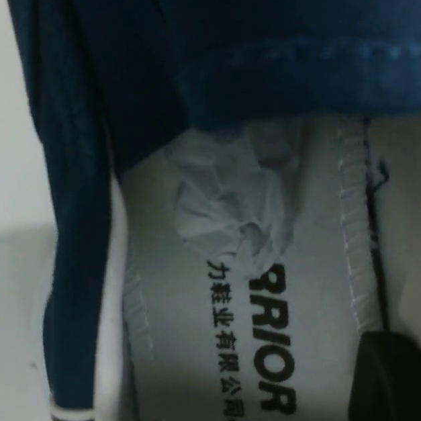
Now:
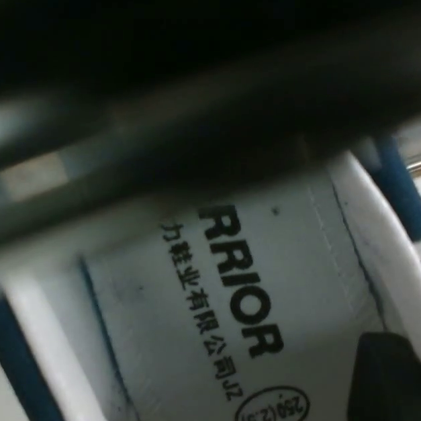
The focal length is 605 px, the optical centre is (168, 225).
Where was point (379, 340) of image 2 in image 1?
on the gripper
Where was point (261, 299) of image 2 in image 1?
moved
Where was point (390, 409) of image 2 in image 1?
on the gripper
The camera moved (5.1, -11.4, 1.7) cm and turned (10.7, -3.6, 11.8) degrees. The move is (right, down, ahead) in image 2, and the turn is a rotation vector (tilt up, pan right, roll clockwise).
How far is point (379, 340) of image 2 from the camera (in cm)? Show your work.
Match in image 1: it moves with the camera, so can't triangulate
Depth: about 10.8 cm
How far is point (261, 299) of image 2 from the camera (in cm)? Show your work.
Match in image 1: it moved, so can't triangulate
Depth: about 13.2 cm
